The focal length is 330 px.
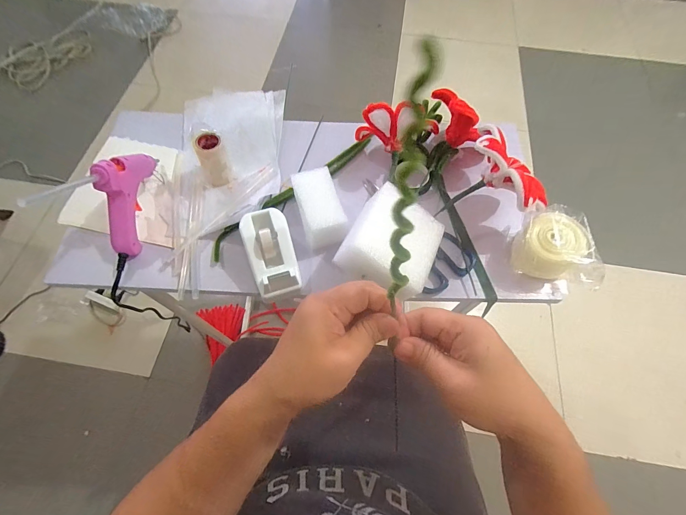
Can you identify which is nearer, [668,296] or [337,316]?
[337,316]

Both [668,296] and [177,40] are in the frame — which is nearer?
[668,296]

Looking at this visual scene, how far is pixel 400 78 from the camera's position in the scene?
1.532 m

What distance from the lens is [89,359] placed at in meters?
0.994

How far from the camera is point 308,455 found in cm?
45.6

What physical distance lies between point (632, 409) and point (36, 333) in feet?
5.946

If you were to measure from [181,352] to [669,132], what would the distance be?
2180mm

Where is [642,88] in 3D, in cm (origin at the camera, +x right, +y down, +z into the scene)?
(133.8, -75.6, 147.0)

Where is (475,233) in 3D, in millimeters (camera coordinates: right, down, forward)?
(169, -31, 420)

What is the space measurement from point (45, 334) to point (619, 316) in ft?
5.970

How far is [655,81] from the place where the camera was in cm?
144.0

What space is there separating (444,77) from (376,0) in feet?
1.739

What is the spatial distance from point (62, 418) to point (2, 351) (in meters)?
0.258

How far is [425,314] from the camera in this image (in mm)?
251

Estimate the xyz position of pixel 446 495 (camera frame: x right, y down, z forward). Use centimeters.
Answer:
(13.8, 31.8, 44.0)

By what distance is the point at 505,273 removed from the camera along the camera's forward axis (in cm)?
39.3

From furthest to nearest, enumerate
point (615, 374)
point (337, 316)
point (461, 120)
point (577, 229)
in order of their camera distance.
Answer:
1. point (615, 374)
2. point (461, 120)
3. point (577, 229)
4. point (337, 316)

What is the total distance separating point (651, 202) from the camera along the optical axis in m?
1.546

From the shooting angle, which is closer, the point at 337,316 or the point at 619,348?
the point at 337,316

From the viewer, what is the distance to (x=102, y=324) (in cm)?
103.4

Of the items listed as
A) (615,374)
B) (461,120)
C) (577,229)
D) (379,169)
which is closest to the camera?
(577,229)

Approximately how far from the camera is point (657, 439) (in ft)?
3.081

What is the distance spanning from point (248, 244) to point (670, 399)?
4.277 feet
